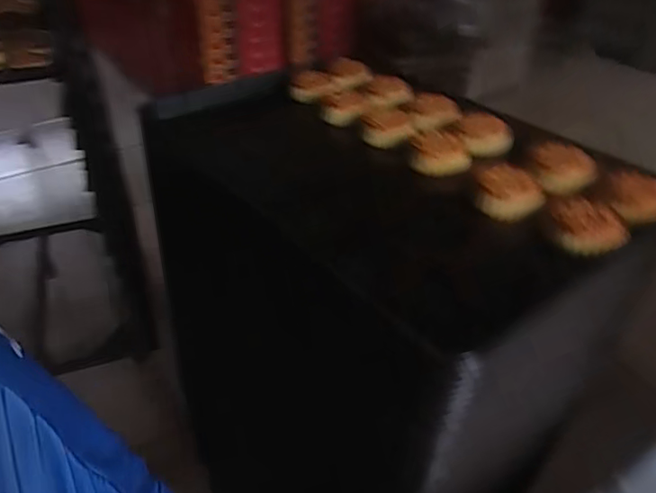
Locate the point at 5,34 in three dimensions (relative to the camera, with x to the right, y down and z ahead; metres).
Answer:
(-0.649, -0.427, 1.043)

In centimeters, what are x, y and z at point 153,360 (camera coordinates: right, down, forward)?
(-56.8, 37.0, 166.5)

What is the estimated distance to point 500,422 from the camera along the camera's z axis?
812 millimetres

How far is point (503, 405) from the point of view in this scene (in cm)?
79.9

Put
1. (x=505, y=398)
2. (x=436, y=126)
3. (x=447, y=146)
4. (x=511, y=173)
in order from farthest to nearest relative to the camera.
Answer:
(x=505, y=398) > (x=436, y=126) > (x=447, y=146) > (x=511, y=173)

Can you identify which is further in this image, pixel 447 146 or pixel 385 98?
pixel 385 98

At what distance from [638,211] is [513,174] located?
129 millimetres

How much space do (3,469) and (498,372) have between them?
28.04 inches

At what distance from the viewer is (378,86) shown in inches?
31.79

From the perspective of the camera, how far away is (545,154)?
0.619 metres

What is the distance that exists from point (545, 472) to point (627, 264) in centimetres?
52.8

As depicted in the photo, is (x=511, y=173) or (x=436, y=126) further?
(x=436, y=126)

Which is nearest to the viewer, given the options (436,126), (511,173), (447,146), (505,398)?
(511,173)

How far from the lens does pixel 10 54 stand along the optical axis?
3.593 ft

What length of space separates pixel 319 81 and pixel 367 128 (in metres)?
0.165

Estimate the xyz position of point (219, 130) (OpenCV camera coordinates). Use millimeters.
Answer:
(-170, -181, 811)

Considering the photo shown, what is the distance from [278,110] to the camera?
814 mm

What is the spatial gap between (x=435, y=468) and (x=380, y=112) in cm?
56.3

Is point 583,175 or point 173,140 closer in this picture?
point 583,175

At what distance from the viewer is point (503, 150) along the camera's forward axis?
69.6 cm

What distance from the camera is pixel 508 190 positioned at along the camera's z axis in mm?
570

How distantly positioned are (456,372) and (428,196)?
347 millimetres

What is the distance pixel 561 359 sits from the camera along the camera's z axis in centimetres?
76.4
